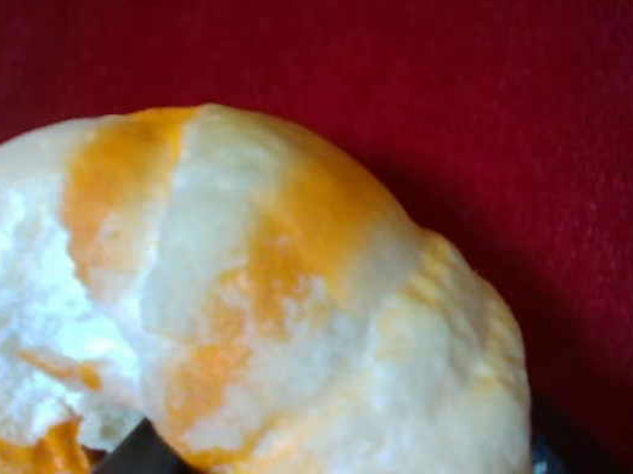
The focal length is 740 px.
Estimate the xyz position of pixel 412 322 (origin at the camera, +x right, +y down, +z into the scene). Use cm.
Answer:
(1.1, 1.0, 8.7)

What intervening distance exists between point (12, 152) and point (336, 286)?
46 millimetres

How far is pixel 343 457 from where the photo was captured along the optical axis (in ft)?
0.264

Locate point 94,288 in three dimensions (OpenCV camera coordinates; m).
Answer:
(-0.026, 0.006, 0.087)

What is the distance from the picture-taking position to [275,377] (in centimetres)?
8.1

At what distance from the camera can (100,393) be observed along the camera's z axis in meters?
0.091

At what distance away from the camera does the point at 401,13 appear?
139 millimetres

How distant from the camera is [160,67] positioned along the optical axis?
0.455 feet

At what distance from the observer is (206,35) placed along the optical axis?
13.8 cm

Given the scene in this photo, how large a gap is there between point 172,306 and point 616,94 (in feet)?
0.333

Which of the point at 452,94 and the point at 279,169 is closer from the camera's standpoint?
the point at 279,169

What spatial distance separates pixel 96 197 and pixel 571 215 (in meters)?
0.096

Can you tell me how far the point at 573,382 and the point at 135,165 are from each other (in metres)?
0.103

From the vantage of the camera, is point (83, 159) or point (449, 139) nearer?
point (83, 159)

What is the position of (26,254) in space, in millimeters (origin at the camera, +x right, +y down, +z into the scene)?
(-35, 2, 91)

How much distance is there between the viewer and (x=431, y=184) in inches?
5.67

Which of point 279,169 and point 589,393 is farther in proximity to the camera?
point 589,393

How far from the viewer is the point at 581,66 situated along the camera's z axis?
0.142 meters

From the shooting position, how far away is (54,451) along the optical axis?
0.099 metres

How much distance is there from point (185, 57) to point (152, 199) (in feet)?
0.195
